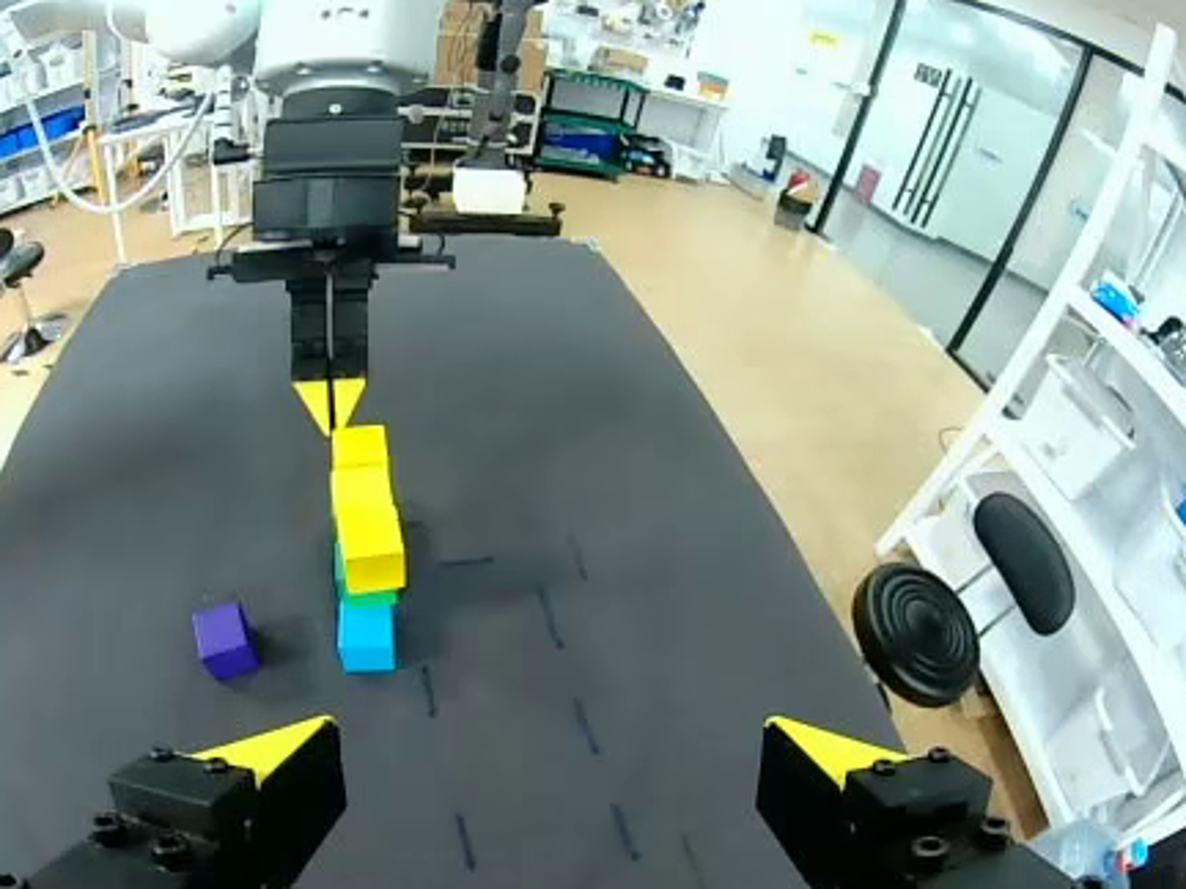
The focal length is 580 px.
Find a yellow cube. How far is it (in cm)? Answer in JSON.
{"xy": [369, 528], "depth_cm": 27.2}
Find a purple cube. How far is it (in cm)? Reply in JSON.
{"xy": [221, 632], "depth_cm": 27.5}
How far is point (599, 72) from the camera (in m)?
3.137
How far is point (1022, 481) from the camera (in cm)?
114.0
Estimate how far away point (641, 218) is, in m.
3.026
